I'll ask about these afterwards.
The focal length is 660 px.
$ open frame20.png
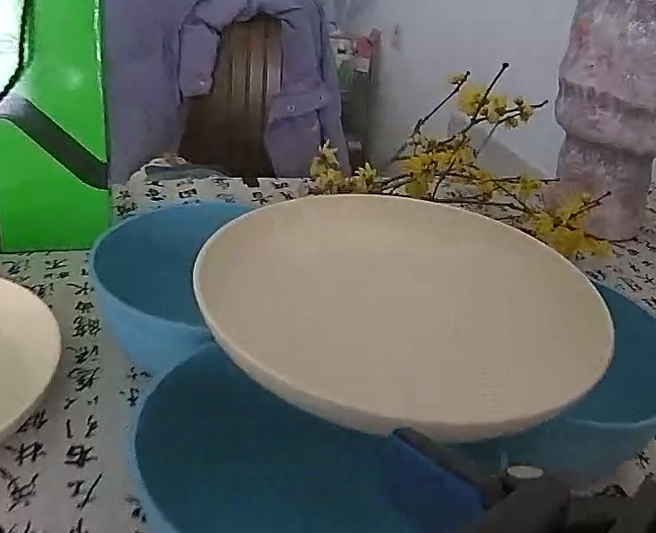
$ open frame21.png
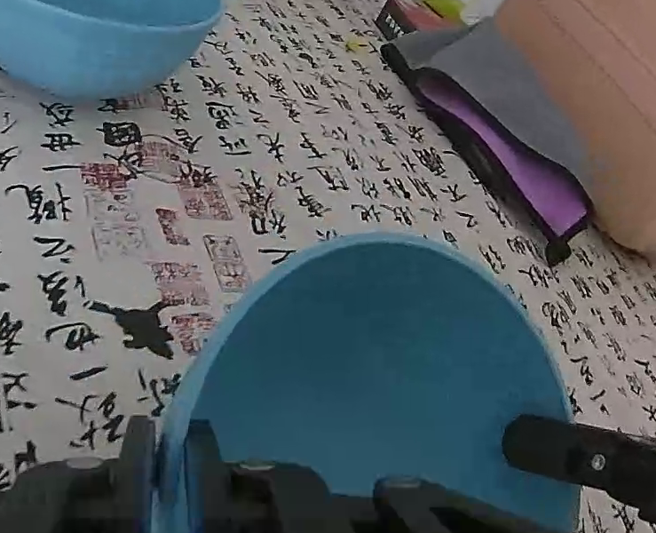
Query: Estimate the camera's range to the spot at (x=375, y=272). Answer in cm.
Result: 19.3 centimeters
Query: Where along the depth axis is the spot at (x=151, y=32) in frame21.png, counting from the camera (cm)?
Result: 28.6 centimeters
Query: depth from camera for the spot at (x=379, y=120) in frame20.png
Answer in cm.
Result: 209.2 centimeters
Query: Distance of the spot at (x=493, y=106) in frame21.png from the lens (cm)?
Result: 50.9 centimeters
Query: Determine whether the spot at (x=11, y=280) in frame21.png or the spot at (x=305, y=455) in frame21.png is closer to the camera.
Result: The spot at (x=305, y=455) in frame21.png
